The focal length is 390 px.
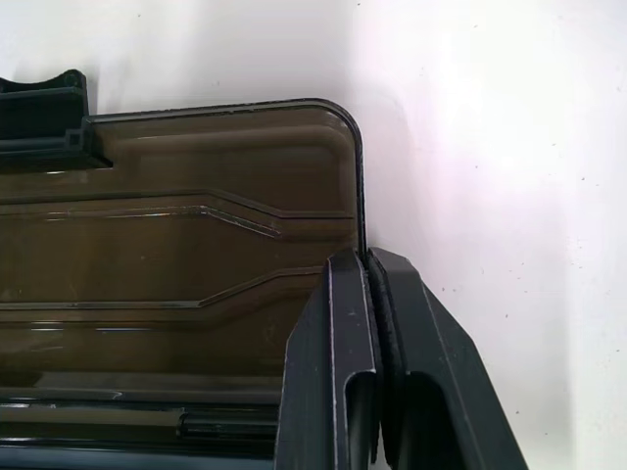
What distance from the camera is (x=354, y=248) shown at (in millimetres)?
101

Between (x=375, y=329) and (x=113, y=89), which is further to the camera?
(x=113, y=89)

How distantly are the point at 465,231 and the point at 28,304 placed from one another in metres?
0.130

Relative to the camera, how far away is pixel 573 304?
99 mm

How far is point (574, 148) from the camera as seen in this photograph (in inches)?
4.13

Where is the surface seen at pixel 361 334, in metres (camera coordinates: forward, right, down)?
(0.063, 0.009, 0.016)

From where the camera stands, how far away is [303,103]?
10.6cm

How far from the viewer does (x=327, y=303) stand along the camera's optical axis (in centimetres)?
6.9

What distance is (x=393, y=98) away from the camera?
4.46 inches

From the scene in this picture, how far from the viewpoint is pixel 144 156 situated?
114mm

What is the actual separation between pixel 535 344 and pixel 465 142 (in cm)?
5.7

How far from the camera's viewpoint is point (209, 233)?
0.109 m

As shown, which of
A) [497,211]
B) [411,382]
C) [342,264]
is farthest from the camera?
[497,211]

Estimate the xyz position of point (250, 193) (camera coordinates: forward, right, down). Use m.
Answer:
(0.108, -0.016, -0.011)

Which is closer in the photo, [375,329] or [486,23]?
[375,329]

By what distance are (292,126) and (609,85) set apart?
9.0 cm

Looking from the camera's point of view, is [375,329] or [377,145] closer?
[375,329]

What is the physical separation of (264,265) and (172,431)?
0.145 feet

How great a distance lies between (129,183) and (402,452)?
10.0 cm

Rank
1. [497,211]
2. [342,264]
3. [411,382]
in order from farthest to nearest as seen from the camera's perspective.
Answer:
[497,211], [342,264], [411,382]

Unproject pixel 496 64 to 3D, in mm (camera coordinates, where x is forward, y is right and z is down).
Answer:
(111, 55, -50)

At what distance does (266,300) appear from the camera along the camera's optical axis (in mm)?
104
